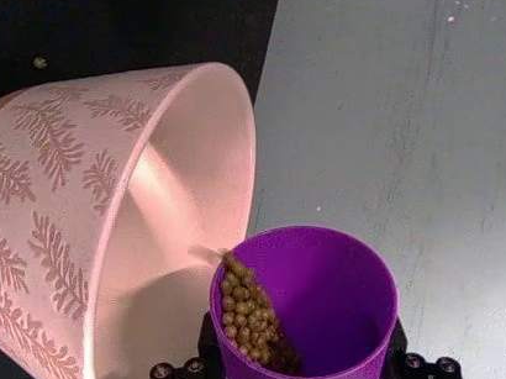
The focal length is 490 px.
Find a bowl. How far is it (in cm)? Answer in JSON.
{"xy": [58, 222], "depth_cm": 12.8}
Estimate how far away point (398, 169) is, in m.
0.723
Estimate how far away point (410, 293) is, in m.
0.696
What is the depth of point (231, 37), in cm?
38.7
